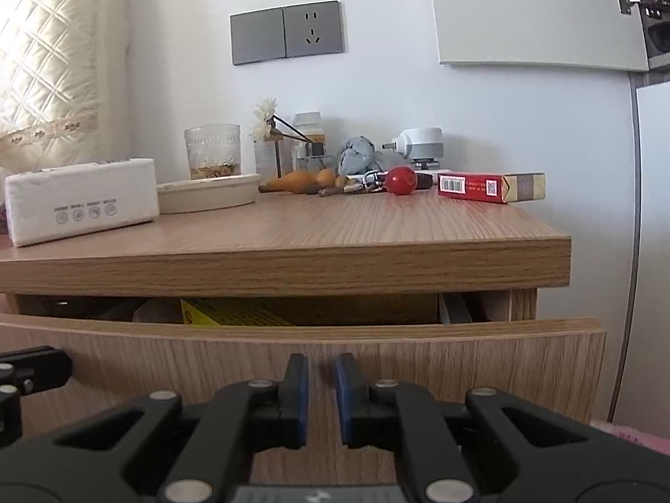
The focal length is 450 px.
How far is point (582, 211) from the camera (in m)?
0.61
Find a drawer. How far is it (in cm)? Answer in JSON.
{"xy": [547, 363], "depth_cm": 13.7}
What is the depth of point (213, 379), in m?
0.16
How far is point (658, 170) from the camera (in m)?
0.52
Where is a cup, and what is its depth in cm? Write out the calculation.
Position in the image: (214, 154)
Endpoints: (187, 153), (240, 148)
Size in the image = sqrt((240 - 187)**2 + (153 - 148)**2) = 53 px
Real size ~ 7.1 cm
Depth = focal length * real size / size in the image = 450 * 7.1 / 53 = 60.3 cm
